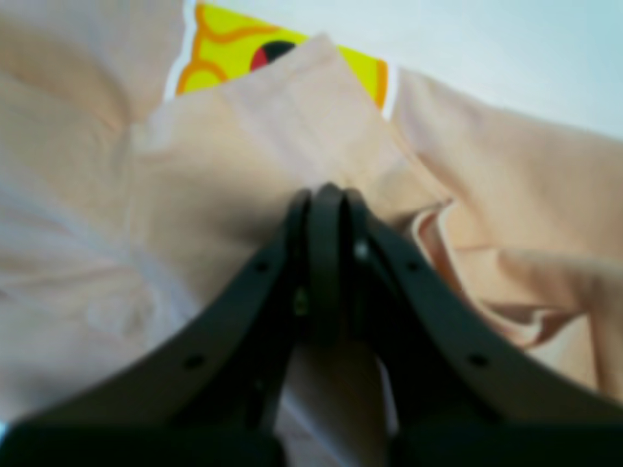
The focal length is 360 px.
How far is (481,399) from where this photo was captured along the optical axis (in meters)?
0.049

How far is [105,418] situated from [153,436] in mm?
15

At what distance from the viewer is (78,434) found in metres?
0.040

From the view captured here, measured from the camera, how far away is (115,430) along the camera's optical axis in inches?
1.58

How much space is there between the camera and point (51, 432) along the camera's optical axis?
40 mm

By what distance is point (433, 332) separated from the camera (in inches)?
2.48

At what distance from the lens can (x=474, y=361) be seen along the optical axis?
58mm

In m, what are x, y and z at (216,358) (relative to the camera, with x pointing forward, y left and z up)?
(0.061, 0.016, -0.021)

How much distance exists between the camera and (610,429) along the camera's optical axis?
0.036 meters

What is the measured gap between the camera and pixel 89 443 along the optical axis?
0.128 ft

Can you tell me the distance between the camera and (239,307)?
2.90 inches

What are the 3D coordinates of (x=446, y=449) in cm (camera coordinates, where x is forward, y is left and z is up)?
(3.8, -1.5, -2.4)

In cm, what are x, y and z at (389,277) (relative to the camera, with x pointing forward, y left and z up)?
(8.3, -1.9, -1.1)
